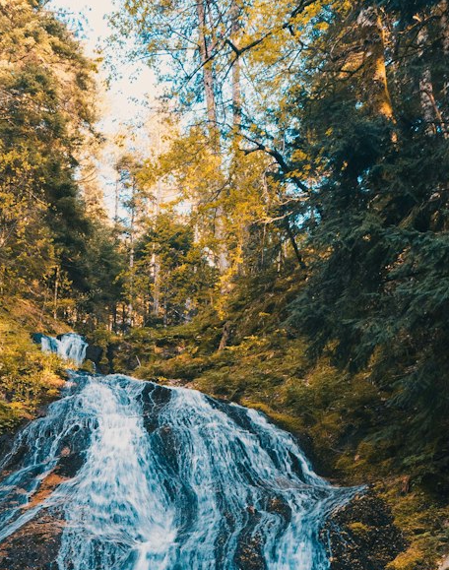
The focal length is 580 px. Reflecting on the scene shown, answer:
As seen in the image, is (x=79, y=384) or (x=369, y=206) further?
(x=79, y=384)

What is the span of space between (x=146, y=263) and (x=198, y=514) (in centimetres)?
2162

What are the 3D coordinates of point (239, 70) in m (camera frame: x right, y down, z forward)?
(0.31, -6.23, 19.73)

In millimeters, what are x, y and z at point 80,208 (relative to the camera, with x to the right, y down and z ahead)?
(-5253, -2599, 21447)

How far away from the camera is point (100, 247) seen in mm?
25700

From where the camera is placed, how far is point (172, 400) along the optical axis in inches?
517

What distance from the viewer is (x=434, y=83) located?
10.8m

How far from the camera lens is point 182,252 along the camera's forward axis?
89.5ft

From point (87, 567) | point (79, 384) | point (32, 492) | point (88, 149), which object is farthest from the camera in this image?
point (88, 149)

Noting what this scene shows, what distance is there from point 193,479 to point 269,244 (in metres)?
8.26

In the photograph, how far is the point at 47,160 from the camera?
776 inches

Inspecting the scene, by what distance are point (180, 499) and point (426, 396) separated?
4307 millimetres

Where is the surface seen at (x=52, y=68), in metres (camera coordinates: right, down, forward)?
(-6.20, -7.37, 22.08)

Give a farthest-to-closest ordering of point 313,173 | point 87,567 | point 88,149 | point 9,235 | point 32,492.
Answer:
point 88,149 > point 9,235 > point 313,173 > point 32,492 > point 87,567

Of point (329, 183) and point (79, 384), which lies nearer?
point (329, 183)

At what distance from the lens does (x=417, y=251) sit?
23.5ft

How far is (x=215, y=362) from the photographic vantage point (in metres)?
17.8

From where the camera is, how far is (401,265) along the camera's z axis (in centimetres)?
811

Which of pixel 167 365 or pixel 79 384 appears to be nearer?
pixel 79 384

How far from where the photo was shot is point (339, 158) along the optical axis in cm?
901

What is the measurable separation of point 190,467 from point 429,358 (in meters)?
4.84

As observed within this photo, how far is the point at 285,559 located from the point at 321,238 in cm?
449

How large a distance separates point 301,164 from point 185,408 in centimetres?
543
